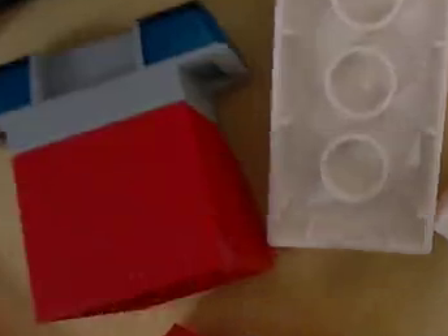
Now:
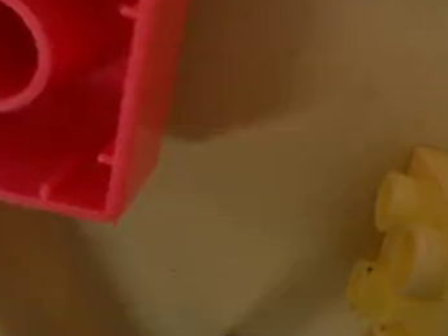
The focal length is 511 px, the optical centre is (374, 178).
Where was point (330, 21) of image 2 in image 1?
[295, 313]
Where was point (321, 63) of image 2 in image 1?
out of view
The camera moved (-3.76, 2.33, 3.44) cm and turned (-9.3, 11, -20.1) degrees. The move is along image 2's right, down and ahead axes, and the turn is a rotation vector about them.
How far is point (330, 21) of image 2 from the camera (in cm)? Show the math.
Same point in image 1: (295, 313)
Lens distortion: small
Without the rotation = (295, 313) rotated by (9.3, -11, 20.1) degrees = (166, 180)
Disparity in x = 166 - 330 = -164 px
Pixels from centre = 166 - 374 = -208 px
Depth = (focal length × move right - pixels from centre × move ahead) / disparity = (511 × (-3.76) - (-208) × 3.44) / (-164) = (-1921.36 - (-715.52)) / (-164) = -1205.84 / (-164) = 7.4 cm
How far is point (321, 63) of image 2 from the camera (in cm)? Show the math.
Same point in image 1: out of view, so can't triangulate
Depth by eye ≈ 7.6 cm
